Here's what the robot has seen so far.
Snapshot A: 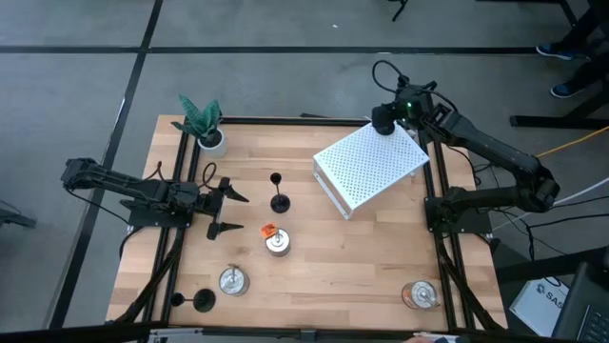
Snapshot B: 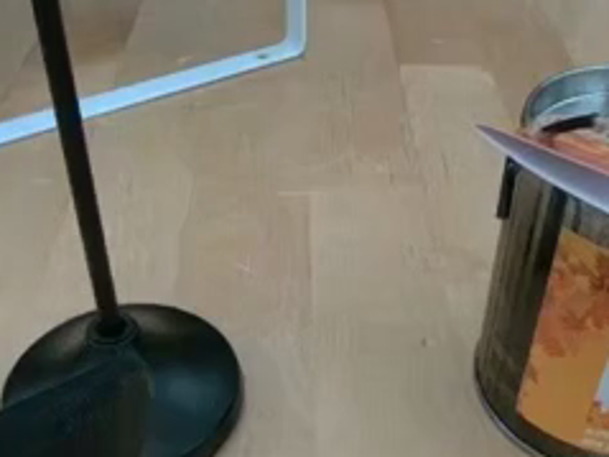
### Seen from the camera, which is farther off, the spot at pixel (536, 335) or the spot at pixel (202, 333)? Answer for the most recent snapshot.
spot at pixel (202, 333)

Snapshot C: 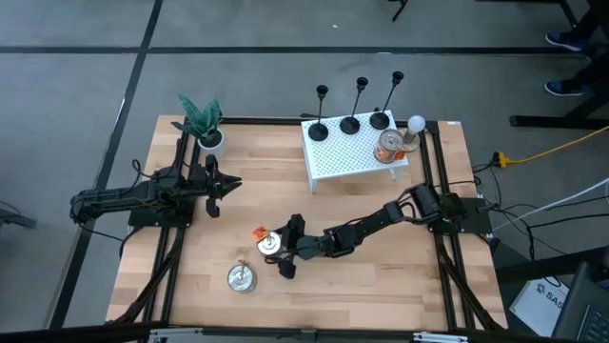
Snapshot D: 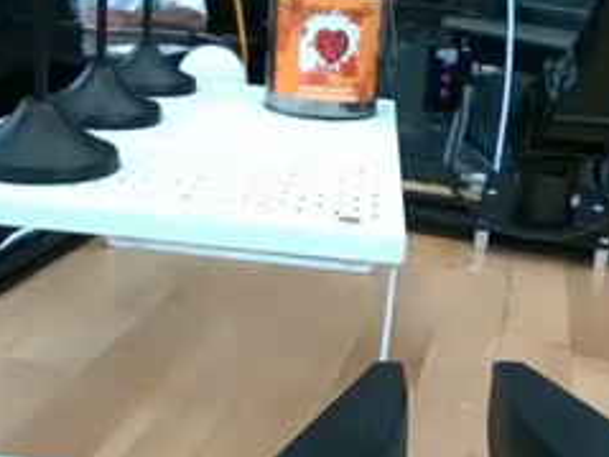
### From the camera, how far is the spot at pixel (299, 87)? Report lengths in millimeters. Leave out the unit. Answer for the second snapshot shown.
407

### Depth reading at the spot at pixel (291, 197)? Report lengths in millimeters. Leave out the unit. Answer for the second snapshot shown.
332

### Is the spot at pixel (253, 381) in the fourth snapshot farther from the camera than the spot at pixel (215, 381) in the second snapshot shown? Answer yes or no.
yes

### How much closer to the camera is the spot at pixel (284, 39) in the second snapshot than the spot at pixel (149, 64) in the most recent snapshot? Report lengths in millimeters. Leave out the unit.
109

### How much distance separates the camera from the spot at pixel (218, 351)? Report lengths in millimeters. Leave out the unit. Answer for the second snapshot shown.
254

